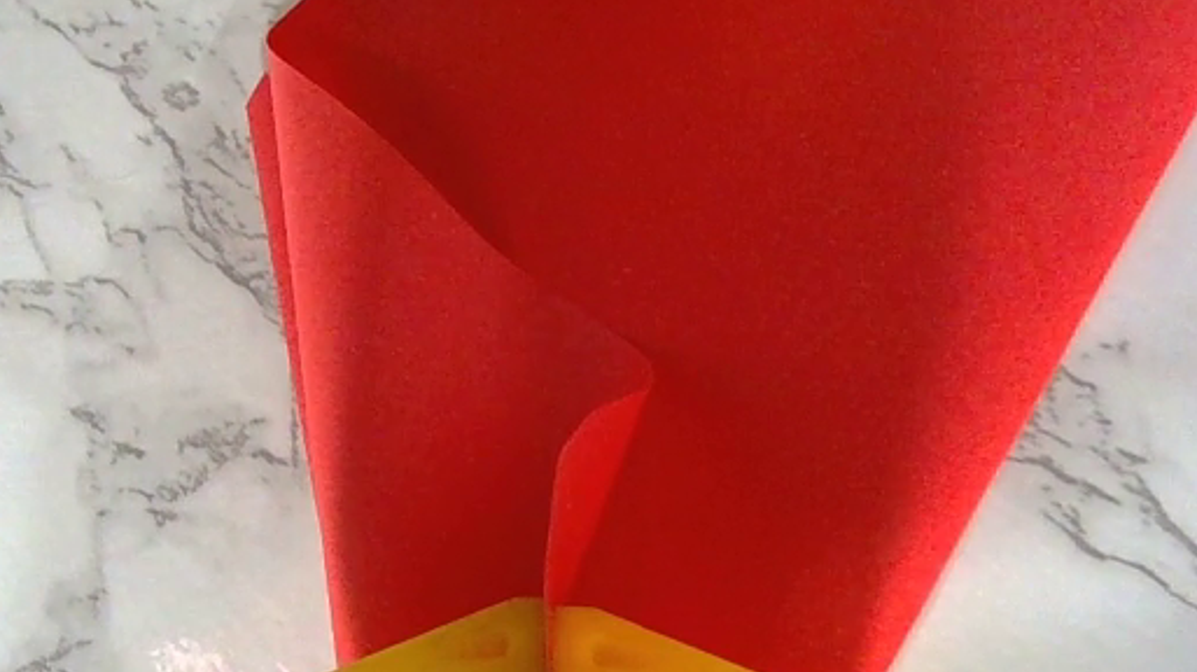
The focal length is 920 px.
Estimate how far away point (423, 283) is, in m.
0.106
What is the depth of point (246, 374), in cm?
11.3
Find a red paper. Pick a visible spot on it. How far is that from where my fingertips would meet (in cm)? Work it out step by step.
Where the fingertips would meet: pixel (553, 651), depth ≈ 9.3 cm
Red paper: pixel (701, 218), depth ≈ 9.9 cm
Forward = object depth − fingertip depth = 9.9 − 9.3 = 0.6 cm
Right of the fingertips ≈ 1.6 cm
Down from the fingertips ≈ -4.5 cm
Straight-line distance = √(forward² + right² + down²) = √(0.6² + 1.6² + (-4.5)²) = 4.8 cm
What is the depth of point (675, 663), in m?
0.076
